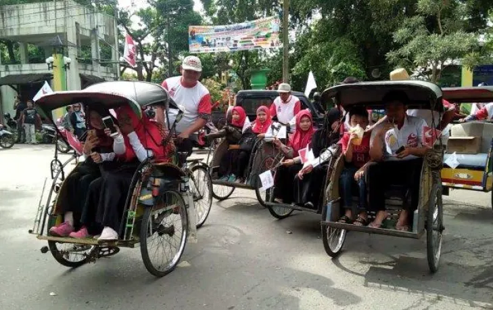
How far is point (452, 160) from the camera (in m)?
6.371
